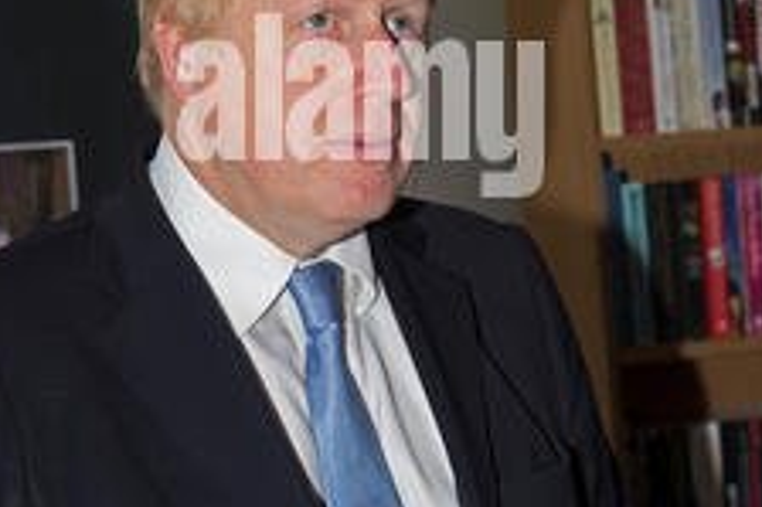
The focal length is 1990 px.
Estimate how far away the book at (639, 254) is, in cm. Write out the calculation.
Edge pixels: (630, 183), (648, 345)
True size ~ 25.3 cm
Apparent size = sqrt((648 - 630)**2 + (345 - 183)**2) = 163 px
Depth = focal length * true size / apparent size = 1990 * 25.3 / 163 = 308.9 cm
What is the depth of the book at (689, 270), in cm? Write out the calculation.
Edge pixels: (685, 183), (696, 339)
True size ~ 24.6 cm
Apparent size = sqrt((696 - 685)**2 + (339 - 183)**2) = 156 px
Depth = focal length * true size / apparent size = 1990 * 24.6 / 156 = 313.8 cm
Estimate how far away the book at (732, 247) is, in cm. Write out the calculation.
Edge pixels: (730, 177), (739, 335)
True size ~ 25.1 cm
Apparent size = sqrt((739 - 730)**2 + (335 - 177)**2) = 158 px
Depth = focal length * true size / apparent size = 1990 * 25.1 / 158 = 316.1 cm
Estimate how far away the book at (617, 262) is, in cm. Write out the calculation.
Edge pixels: (609, 159), (623, 346)
True size ~ 28.9 cm
Apparent size = sqrt((623 - 609)**2 + (346 - 159)**2) = 188 px
Depth = focal length * true size / apparent size = 1990 * 28.9 / 188 = 305.9 cm
